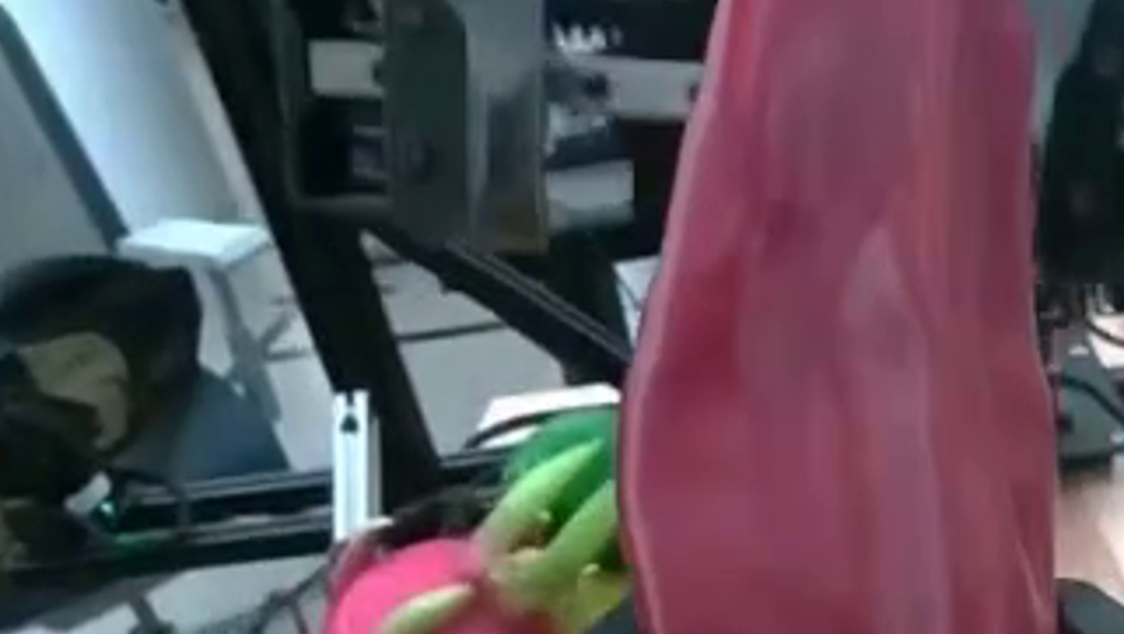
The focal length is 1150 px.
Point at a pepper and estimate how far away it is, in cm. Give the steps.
Location: (870, 474)
Opposite edges: (623, 447), (1050, 434)
Apparent size = sqrt((1050 - 623)^2 + (447 - 434)^2) = 427 px
True size: about 3.6 cm
Distance = focal length * true size / apparent size = 1150 * 3.6 / 427 = 9.7 cm
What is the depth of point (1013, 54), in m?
0.099
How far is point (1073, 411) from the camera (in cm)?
66.3
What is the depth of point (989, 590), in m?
0.089
